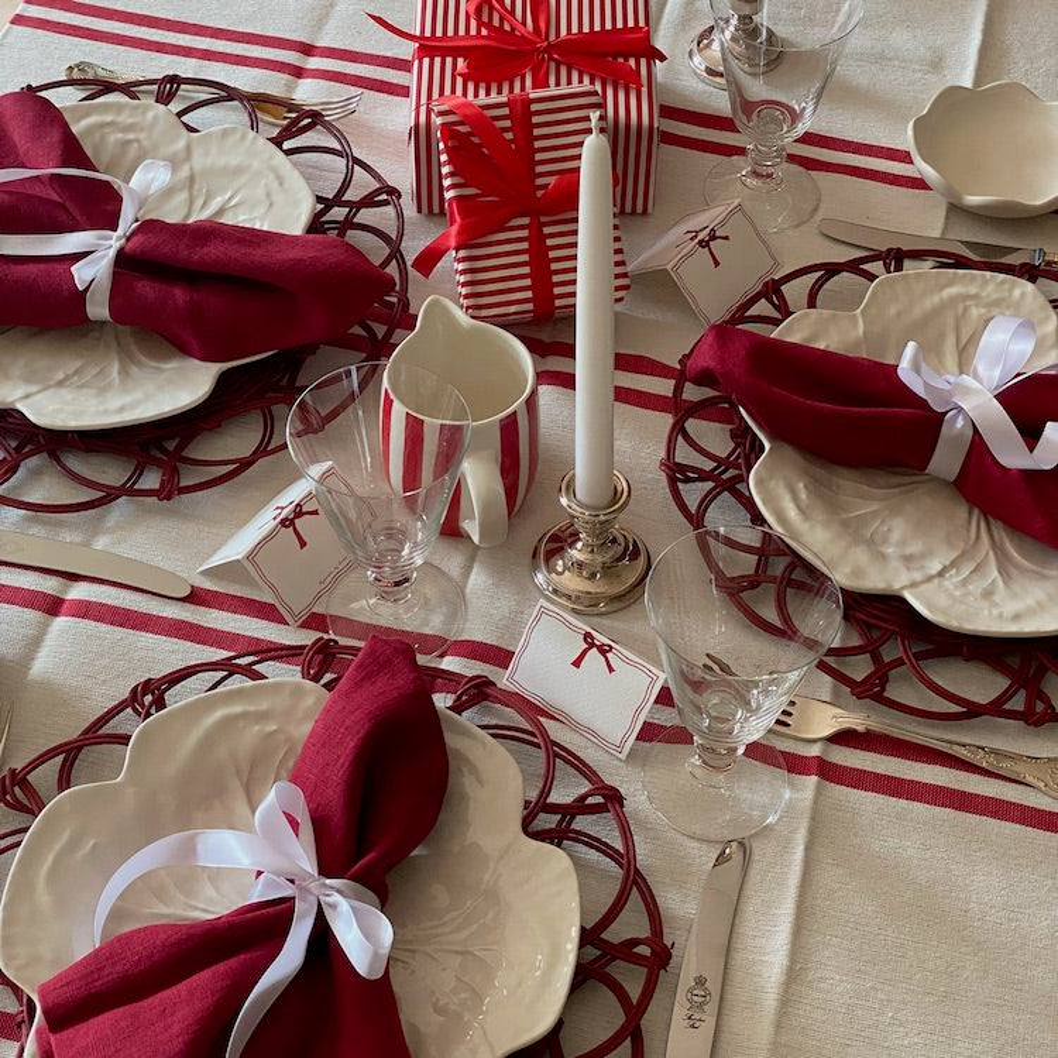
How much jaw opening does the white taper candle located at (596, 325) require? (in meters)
0.018 m

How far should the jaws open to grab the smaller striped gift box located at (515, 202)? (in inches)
It's about 4.1 in across.

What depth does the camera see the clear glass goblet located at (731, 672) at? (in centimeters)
Looks like 107.6 cm.

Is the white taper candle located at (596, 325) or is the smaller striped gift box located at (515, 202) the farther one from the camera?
The smaller striped gift box is further.

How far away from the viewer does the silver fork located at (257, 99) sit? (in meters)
Close to 1.412 m.

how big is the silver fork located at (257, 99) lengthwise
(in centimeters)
Looks like 19.6 cm.

